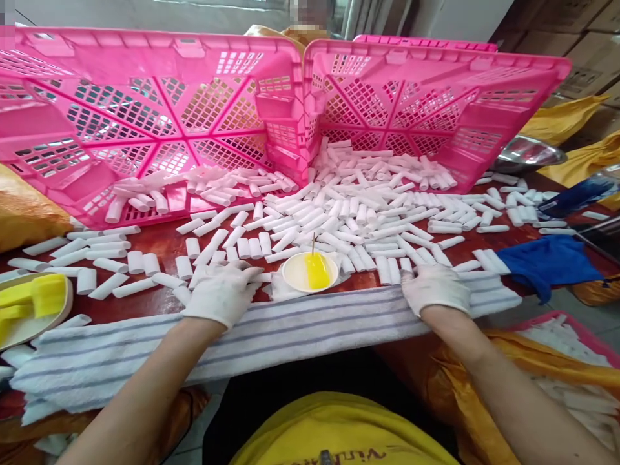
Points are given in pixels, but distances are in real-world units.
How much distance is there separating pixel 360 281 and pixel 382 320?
8.9 cm

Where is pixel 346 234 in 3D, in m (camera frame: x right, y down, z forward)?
(0.077, 0.006, 0.429)

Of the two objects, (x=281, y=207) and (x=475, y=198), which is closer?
(x=281, y=207)

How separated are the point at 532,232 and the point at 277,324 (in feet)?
2.234

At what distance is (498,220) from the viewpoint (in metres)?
0.539

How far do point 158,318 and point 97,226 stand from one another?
29.9 cm

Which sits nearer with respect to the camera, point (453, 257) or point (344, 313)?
point (344, 313)

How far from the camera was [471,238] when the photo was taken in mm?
484

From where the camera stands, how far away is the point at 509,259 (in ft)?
1.389

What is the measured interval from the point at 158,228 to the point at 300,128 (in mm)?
418

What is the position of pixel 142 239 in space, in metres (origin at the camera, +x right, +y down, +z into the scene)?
(-0.359, 0.019, 0.437)

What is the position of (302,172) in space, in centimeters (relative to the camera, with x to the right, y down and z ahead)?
(-1.9, -19.5, 50.1)

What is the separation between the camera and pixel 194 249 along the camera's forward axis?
1.319ft

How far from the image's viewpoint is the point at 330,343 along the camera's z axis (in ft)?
0.956

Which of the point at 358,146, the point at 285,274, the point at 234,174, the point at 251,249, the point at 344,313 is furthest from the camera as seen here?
the point at 358,146

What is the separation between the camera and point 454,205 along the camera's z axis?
54.6 cm

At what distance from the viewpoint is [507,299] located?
1.145 feet

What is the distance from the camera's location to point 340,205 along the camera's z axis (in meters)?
0.491

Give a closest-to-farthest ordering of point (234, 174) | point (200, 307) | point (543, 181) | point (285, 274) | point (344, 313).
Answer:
point (200, 307) < point (344, 313) < point (285, 274) < point (234, 174) < point (543, 181)

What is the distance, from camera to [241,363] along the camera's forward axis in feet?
0.901

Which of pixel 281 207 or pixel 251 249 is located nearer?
pixel 251 249

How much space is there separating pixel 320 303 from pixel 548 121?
1648 mm

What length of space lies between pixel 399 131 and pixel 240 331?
0.763 metres
